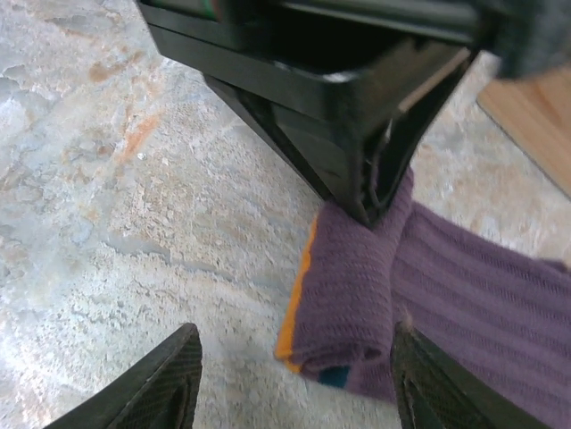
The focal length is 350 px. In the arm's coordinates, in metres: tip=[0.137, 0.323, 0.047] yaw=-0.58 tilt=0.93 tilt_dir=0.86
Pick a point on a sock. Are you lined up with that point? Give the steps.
Sock: at (492, 304)
Going straight down, the gripper lands at: (284, 350)
Offset right in the image: about 0.092 m
Offset up in the image: about 0.022 m
Image right, in the arm's axes = (cos(yaw), sin(yaw)) = (cos(-0.58), sin(-0.58)) = (0.836, -0.548)
Image up, in the arm's axes = (-sin(yaw), cos(yaw)) = (0.548, 0.836)
Move = offset right * image right + offset up * image up = 0.092 * (0.836, -0.548) + 0.022 * (0.548, 0.836) = (0.089, -0.032) m
New position = tip + move = (0.137, 0.323) + (0.089, -0.032) = (0.226, 0.291) m
Length of the move = sqrt(0.089^2 + (-0.032)^2) = 0.095 m
Lined up (within 0.02 m)? 0.095 >= 0.02, so no
